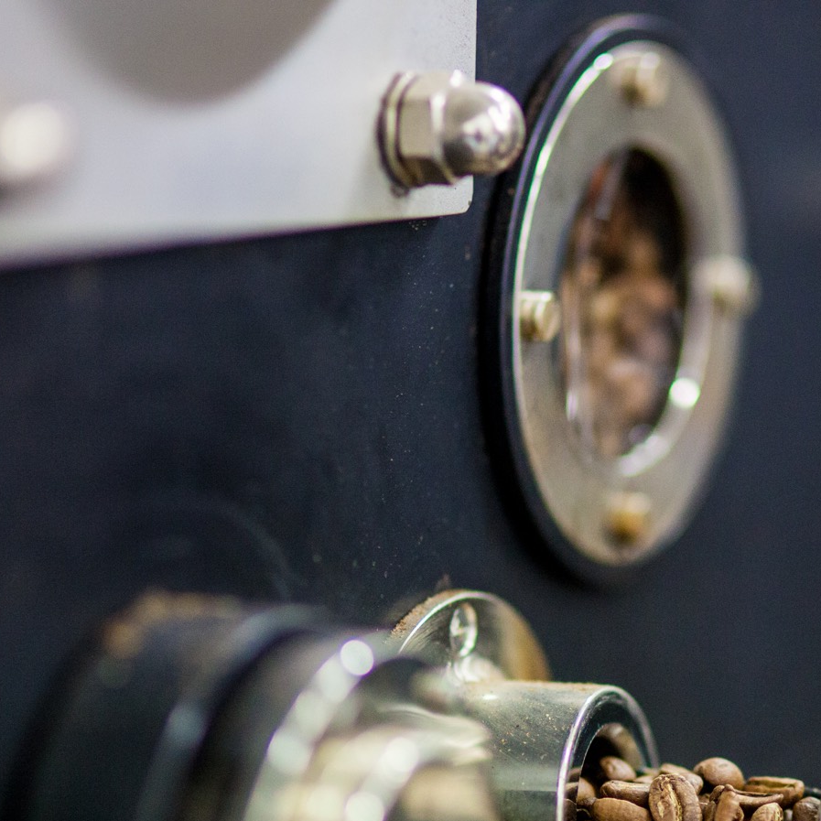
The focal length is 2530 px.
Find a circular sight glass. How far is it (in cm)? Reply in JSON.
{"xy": [621, 303], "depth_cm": 56.2}
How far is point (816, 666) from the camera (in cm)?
65.9
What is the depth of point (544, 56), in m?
0.508
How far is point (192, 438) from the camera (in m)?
0.418
